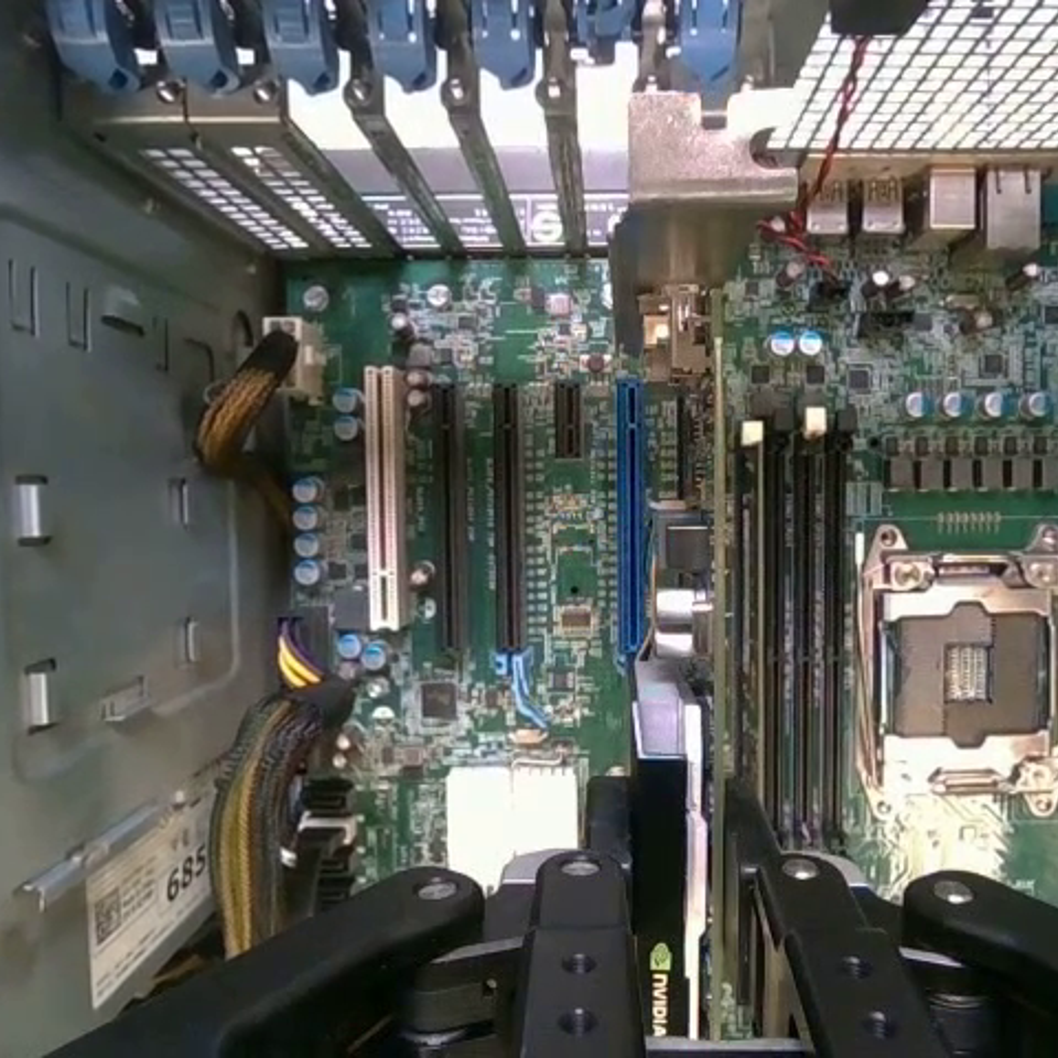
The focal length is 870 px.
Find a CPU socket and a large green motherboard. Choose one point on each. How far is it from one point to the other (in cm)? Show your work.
CPU socket: at (968, 638), depth ≈ 29.7 cm
Large green motherboard: at (1001, 402), depth ≈ 28.8 cm
Gap in the image plane ≈ 8.0 cm
Depth gap = 29.7 - 28.8 = 0.9 cm
Straight-line distance = √(gap in the image plane² + depth gap²) = √(8.0² + 0.9²) = 8.1 cm
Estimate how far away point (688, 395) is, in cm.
29.0
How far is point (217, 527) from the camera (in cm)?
25.7
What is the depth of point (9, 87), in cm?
16.6
